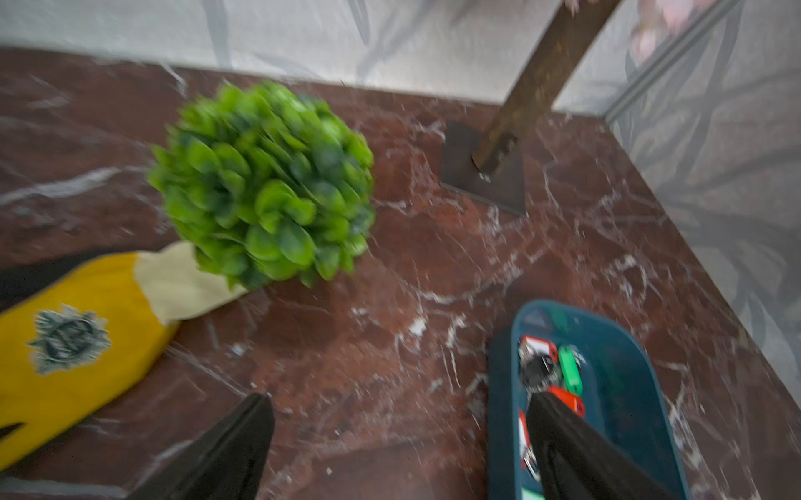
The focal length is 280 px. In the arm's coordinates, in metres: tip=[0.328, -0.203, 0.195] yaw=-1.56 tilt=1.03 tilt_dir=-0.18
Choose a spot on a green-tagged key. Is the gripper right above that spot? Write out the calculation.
Green-tagged key: pixel (568, 365)
Going straight down, the gripper lands at: (338, 418)
Gap right in the image ~ 0.263 m
Gap up in the image ~ 0.051 m
Image right, in the arm's axes = (cos(yaw), sin(yaw)) = (cos(-1.56), sin(-1.56)) = (0.011, -1.000)
Image up, in the arm's axes = (-sin(yaw), cos(yaw)) = (1.000, 0.011)
Move = gap right * image right + gap up * image up = 0.263 * (0.011, -1.000) + 0.051 * (1.000, 0.011) = (0.054, -0.262) m
Goal = tip + move = (0.328, -0.203) + (0.054, -0.262) = (0.382, -0.465) m
Length of the move = sqrt(0.054**2 + (-0.262)**2) = 0.268 m
Lined up (within 0.02 m)? 0.268 >= 0.02, so no
